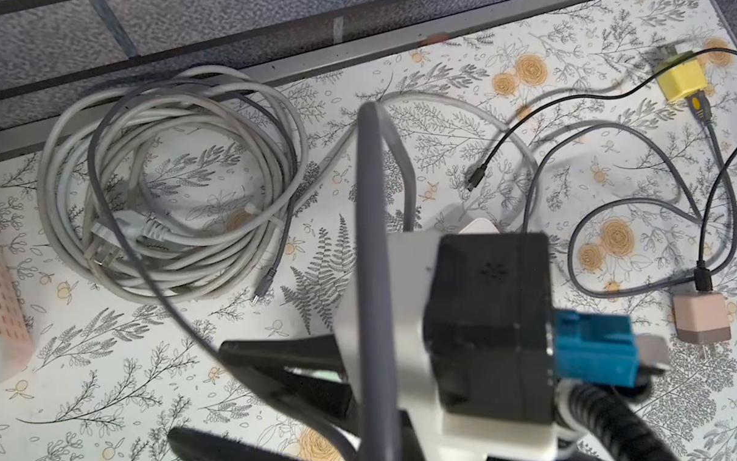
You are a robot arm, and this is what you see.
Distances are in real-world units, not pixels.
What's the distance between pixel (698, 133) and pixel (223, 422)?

Best guess: 59.4 cm.

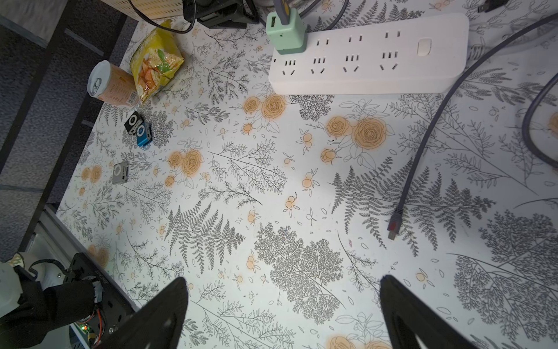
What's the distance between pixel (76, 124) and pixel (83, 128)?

Best guess: 1.6 cm.

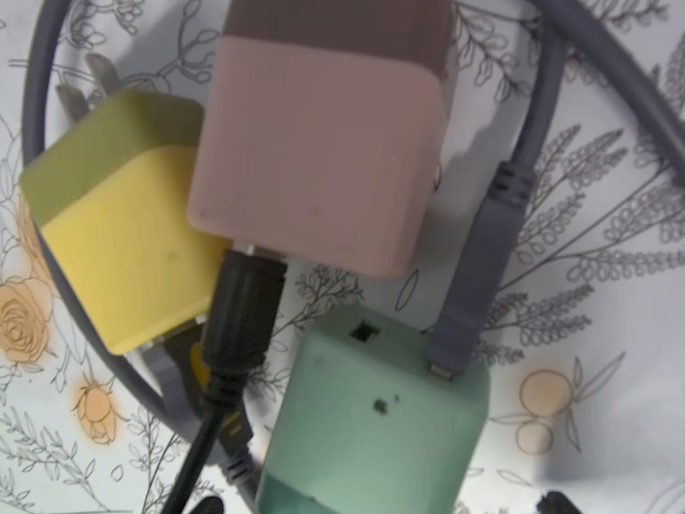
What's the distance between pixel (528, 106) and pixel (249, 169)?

Best guess: 5.6 cm.

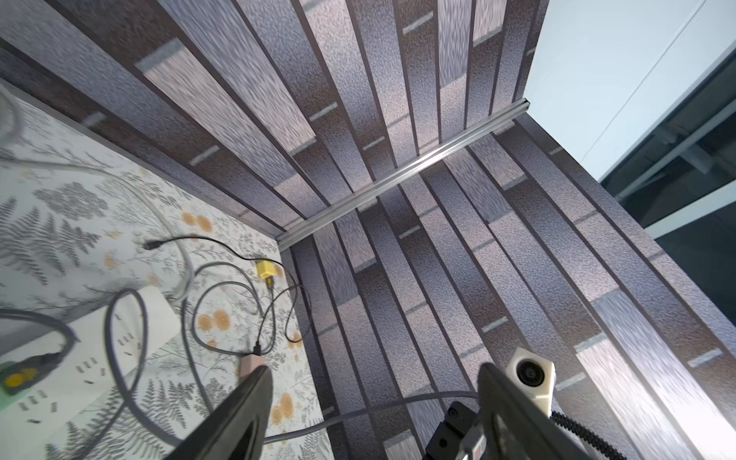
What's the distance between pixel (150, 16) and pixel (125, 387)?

Best guess: 45.1 cm.

